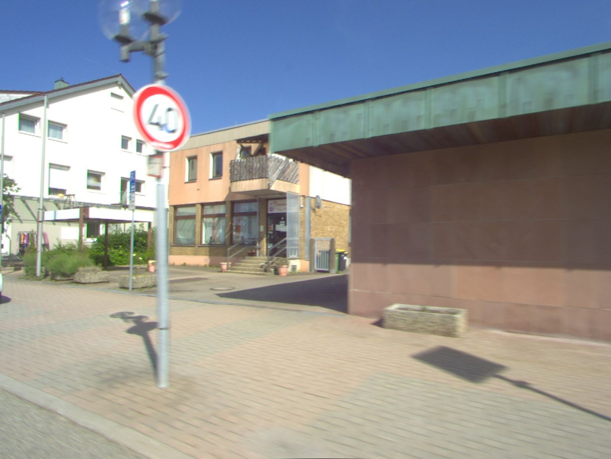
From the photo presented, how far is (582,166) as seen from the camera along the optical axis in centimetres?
519

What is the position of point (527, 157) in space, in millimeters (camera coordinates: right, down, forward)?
(3382, -1060, 5584)

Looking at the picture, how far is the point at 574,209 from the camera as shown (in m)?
5.22

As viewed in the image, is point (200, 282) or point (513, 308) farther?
point (200, 282)

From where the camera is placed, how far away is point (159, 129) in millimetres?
3686

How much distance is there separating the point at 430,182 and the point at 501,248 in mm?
1548

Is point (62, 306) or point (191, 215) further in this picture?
point (191, 215)

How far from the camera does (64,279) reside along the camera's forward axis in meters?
14.1

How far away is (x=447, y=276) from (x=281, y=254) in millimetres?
13572

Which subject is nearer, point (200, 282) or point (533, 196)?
point (533, 196)

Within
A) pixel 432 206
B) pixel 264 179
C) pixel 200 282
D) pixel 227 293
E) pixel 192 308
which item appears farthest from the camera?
pixel 264 179

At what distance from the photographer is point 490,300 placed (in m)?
5.78

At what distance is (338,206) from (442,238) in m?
14.5

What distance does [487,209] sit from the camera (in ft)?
19.2

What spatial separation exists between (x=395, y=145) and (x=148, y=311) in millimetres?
5907

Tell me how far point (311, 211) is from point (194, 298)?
9423mm

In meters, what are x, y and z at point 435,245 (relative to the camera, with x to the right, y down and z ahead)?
(2.21, 0.26, 6.29)

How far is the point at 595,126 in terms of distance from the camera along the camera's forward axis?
16.3ft

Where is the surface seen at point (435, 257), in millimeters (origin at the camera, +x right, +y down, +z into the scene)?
(2214, 455, 6287)

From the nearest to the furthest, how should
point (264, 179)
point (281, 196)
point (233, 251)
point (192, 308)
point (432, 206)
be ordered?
point (432, 206)
point (192, 308)
point (264, 179)
point (281, 196)
point (233, 251)

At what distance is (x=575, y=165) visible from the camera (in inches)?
206

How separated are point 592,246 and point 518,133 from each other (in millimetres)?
1852

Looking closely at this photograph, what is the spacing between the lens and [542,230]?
5426 millimetres
